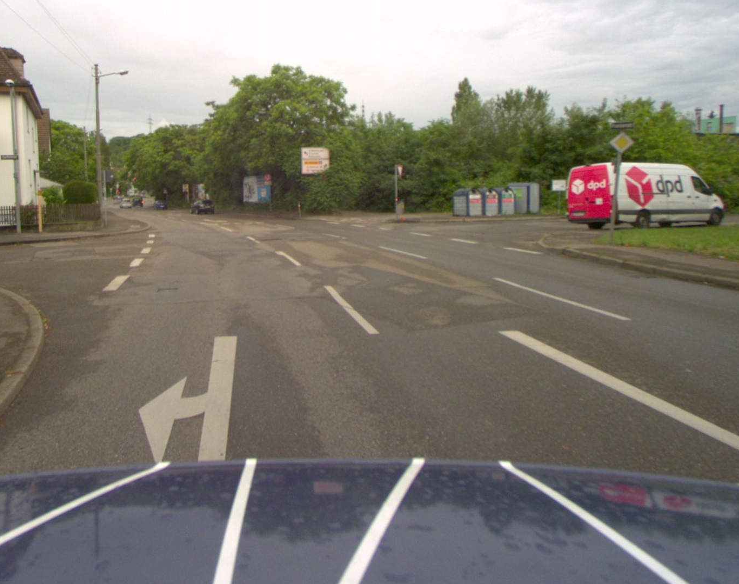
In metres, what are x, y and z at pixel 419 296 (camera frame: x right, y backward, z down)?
(0.74, -8.88, 0.03)

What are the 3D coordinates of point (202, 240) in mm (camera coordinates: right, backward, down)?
(-6539, -18362, -1919)

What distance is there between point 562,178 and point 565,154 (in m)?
1.56

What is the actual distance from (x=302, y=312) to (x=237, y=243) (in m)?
10.5

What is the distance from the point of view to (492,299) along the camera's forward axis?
28.6 feet

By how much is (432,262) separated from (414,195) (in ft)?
88.1

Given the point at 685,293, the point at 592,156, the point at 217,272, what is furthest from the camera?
the point at 592,156

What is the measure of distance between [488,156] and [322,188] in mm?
13996

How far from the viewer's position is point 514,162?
41.5 metres

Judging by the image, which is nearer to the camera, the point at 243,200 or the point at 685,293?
the point at 685,293

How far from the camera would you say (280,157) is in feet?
124

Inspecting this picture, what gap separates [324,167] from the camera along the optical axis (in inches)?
1344

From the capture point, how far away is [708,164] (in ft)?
117

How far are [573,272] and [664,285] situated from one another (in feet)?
5.58

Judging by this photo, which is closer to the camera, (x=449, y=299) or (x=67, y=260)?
(x=449, y=299)

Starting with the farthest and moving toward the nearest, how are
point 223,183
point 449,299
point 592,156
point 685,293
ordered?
point 223,183
point 592,156
point 685,293
point 449,299

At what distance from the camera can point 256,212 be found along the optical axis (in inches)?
1594

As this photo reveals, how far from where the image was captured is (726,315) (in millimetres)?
8367

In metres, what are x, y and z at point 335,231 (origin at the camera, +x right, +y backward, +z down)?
(-1.66, -22.61, -2.71)

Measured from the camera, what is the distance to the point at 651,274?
11.2 m

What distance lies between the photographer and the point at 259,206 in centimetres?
4449

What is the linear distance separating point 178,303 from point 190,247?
8.99 m

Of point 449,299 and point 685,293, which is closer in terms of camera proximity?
point 449,299
